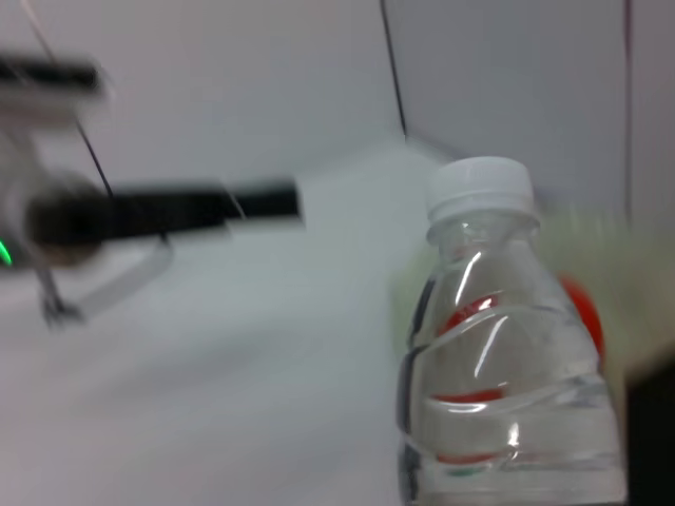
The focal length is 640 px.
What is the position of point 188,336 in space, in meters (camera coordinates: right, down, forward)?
(-0.148, 0.078, 0.608)

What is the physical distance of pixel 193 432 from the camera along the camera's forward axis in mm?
494

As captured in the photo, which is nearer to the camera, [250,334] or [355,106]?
[250,334]

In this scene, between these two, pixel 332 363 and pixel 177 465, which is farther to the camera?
pixel 332 363

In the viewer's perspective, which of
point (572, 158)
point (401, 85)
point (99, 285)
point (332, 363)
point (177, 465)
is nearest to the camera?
point (177, 465)

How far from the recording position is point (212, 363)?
0.564m

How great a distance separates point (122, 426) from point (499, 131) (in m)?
0.475

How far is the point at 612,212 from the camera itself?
1.911ft

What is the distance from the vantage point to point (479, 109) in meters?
0.713

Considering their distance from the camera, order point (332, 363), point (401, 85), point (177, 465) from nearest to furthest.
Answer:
point (177, 465)
point (332, 363)
point (401, 85)

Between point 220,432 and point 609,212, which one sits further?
point 609,212

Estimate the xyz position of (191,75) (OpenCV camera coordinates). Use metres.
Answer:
(-0.183, -0.214, 0.766)

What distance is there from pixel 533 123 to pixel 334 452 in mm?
381

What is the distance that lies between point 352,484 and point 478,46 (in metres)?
0.465

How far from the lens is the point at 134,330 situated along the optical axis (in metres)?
0.635

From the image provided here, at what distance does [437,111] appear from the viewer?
0.802m

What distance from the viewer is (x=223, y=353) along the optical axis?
573 millimetres

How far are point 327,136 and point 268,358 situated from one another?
403 mm

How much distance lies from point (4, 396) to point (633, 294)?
54.4cm

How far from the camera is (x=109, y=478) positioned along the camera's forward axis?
470 mm

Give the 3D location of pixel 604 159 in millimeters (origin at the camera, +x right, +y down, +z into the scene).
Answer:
(229, -84, 566)

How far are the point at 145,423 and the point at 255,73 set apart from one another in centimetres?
45.8

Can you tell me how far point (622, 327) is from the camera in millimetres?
483
